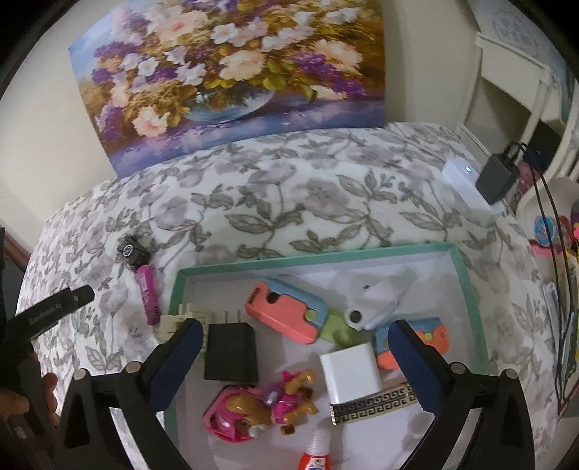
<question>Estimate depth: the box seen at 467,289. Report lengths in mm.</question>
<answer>169</answer>
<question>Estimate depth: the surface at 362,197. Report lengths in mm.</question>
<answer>266</answer>
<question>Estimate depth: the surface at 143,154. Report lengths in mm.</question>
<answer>353</answer>
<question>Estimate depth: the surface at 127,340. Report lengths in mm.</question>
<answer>201</answer>
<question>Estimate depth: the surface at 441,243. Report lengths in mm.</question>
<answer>192</answer>
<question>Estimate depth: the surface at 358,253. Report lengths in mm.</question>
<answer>198</answer>
